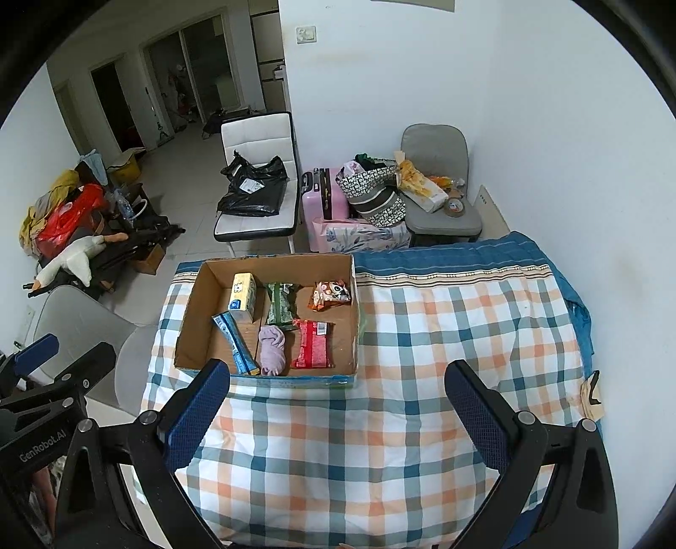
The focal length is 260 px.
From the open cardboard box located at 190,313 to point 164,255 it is 165.6 cm.
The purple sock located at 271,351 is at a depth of 48.1 cm.
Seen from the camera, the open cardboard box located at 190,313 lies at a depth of 47.5 cm.
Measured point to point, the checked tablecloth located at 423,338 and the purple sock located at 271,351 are 31.3 cm apart.
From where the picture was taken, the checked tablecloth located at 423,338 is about 52.8 cm away.
